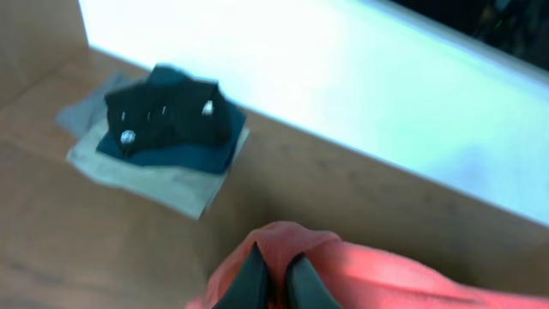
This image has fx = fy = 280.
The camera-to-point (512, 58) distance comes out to 61 cm.
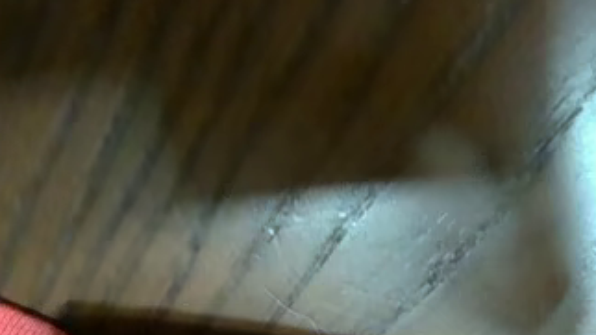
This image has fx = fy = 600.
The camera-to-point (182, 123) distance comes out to 7 cm.
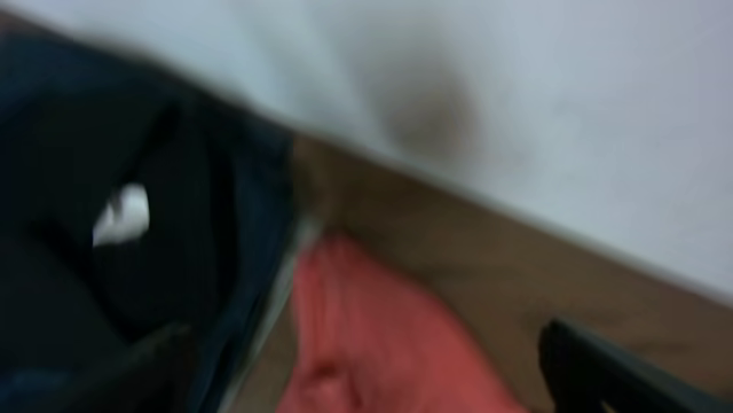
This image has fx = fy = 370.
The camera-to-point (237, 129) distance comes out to 33 cm.
